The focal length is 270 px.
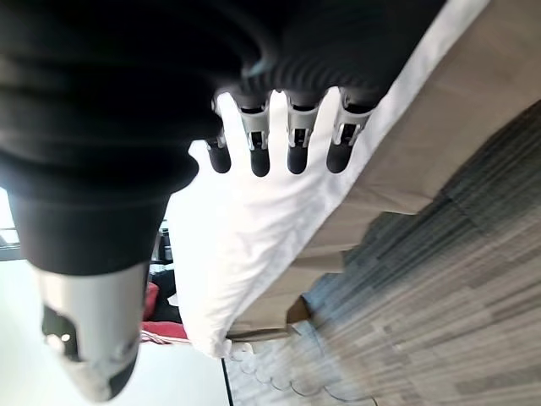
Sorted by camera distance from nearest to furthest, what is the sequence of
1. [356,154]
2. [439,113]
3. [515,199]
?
[356,154] → [439,113] → [515,199]

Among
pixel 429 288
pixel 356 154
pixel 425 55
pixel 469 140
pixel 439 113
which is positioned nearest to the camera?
pixel 425 55

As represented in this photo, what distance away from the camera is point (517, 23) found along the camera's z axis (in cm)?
25.7

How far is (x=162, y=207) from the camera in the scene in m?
0.074

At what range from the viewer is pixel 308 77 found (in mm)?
78

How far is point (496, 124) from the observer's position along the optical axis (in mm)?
376

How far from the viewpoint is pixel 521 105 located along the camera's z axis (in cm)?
35.8

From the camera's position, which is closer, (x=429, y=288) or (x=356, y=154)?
(x=356, y=154)

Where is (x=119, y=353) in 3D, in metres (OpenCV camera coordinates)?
(-0.045, 0.045, 0.087)

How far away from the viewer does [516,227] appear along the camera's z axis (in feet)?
1.778

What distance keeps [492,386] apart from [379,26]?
0.849m

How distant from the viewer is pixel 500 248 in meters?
0.570

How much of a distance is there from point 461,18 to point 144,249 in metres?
0.258

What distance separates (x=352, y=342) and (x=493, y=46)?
96.8 cm

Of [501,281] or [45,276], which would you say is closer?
[45,276]

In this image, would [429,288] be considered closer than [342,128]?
No

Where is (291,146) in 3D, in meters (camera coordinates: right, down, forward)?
(0.020, -0.040, 0.155)

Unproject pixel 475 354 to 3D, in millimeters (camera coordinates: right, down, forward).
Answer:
(514, 328, 625)

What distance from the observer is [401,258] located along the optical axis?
783mm

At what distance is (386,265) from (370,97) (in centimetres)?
84.1

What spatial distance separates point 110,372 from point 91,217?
59mm

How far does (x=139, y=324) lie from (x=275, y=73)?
93 millimetres

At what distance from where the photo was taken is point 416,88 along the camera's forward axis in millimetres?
229
